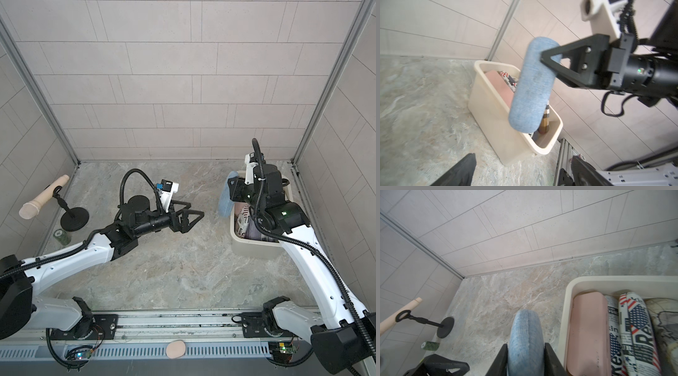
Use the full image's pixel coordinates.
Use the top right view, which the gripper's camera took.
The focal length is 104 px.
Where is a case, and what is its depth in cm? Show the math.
Position in the image: (533, 83)
Endpoints: (518, 80), (551, 89)
Span in the image = √((551 − 518)² + (89 − 80)²) = 34 px
Actual span ≈ 5.6 cm
Distance = focal length × actual span ÷ span in the image = 104 × 5.6 ÷ 34 = 17.1 cm
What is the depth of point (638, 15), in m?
0.41
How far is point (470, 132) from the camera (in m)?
0.34
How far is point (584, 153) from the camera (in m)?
0.64
